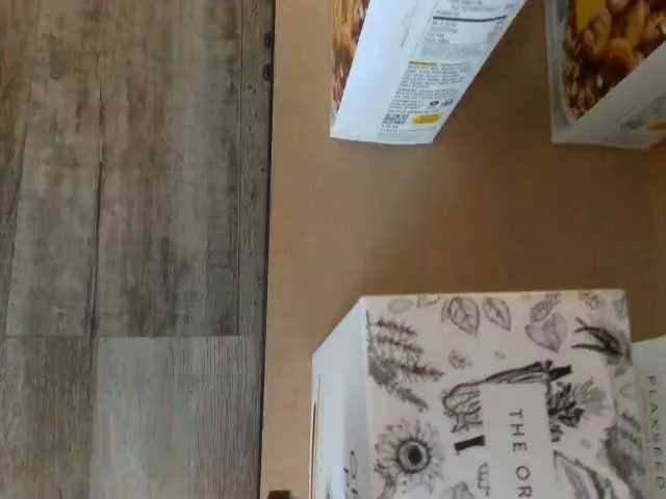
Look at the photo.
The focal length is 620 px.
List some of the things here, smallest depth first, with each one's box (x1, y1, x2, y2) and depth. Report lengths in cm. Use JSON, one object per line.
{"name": "white floral print box", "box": [310, 290, 646, 499], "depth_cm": 14.0}
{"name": "white snack carton", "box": [330, 0, 524, 145], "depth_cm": 26.7}
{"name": "white snack carton", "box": [545, 0, 666, 149], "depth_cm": 30.4}

